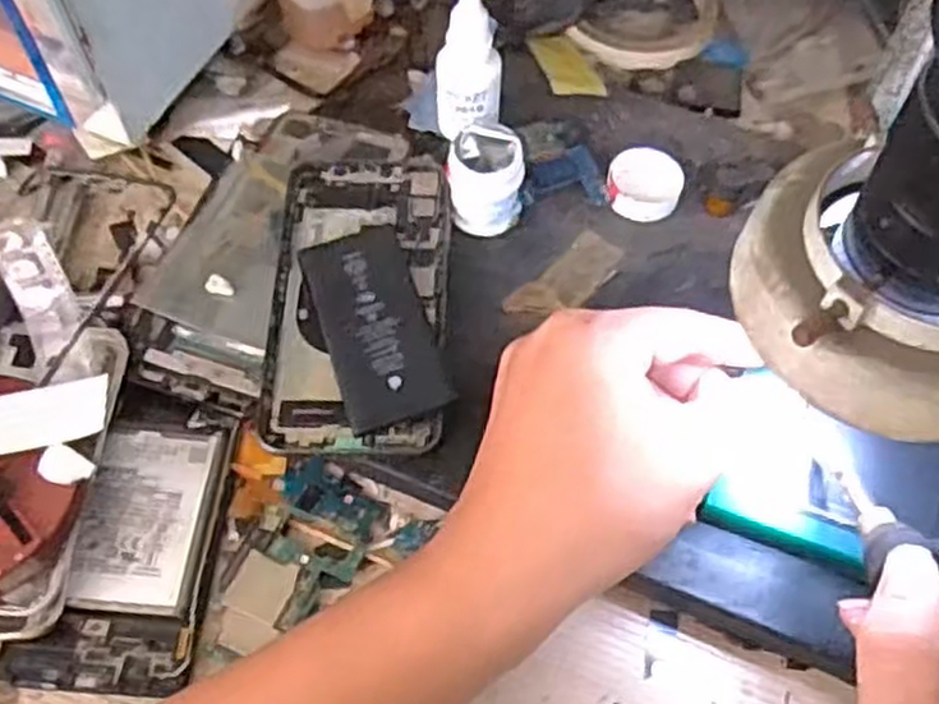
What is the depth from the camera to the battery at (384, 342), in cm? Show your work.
Edges: (346, 235), (408, 422)
Real span parallel to the image plane: about 8.3 cm
Span in the image = sqrt((408 - 346)^2 + (422 - 235)^2) = 197 px
Focal length: about 920 px
Depth = focal length * real span / span in the image = 920 * 8.3 / 197 = 38.8 cm
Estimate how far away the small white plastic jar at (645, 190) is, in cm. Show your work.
Edges: (605, 185), (685, 185)
Real span parallel to the image plane: about 3.8 cm
Span in the image = 685 - 605 = 80 px
Depth = focal length * real span / span in the image = 920 * 3.8 / 80 = 43.7 cm
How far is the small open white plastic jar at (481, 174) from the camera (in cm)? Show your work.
Edges: (485, 124), (485, 239)
Real span parallel to the image plane: about 5.1 cm
Span in the image = 239 - 124 = 115 px
Depth = focal length * real span / span in the image = 920 * 5.1 / 115 = 40.8 cm
